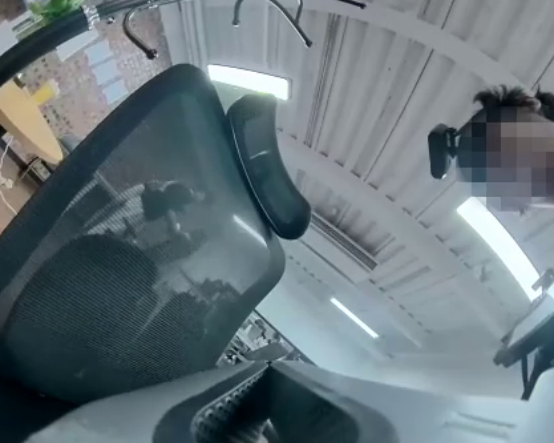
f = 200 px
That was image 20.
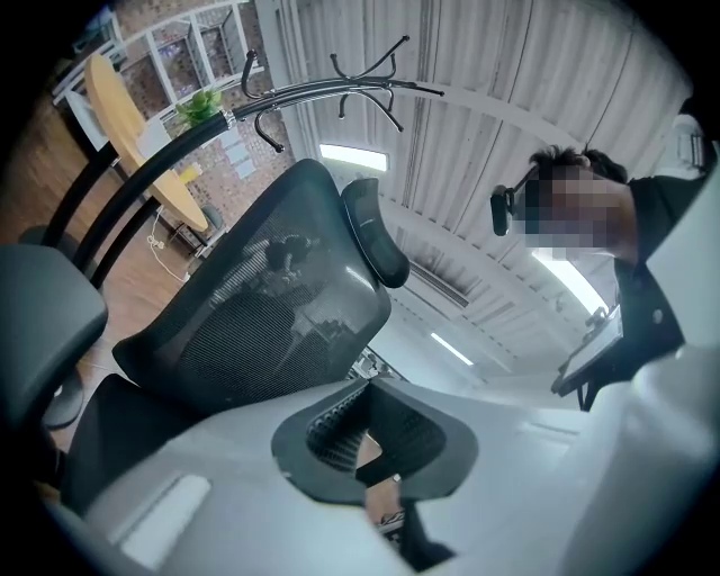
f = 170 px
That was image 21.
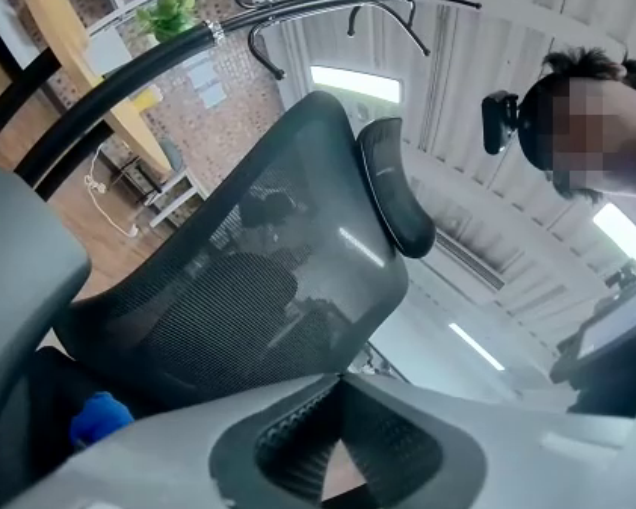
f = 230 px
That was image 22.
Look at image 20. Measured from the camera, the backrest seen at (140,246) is 0.23 meters away.
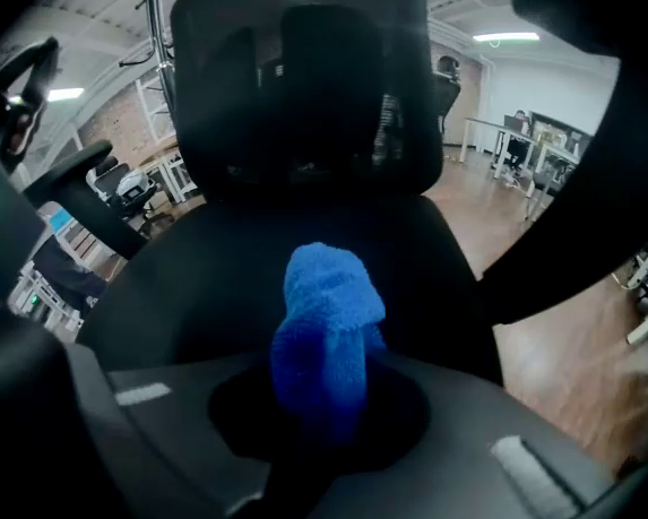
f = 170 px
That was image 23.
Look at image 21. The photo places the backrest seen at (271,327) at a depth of 0.27 meters.
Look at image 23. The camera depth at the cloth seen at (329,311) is 0.07 meters.
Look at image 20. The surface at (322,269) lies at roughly 3.43 meters from the camera.
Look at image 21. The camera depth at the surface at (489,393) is 2.82 meters.
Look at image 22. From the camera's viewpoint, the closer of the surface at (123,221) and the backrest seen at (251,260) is the backrest seen at (251,260).
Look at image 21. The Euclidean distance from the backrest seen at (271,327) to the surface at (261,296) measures 0.06 meters.
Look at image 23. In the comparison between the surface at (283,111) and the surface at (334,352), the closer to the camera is the surface at (334,352).
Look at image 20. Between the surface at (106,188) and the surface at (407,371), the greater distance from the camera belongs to the surface at (407,371).
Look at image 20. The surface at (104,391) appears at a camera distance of 0.16 meters.
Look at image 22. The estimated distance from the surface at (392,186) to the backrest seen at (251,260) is 0.34 meters.
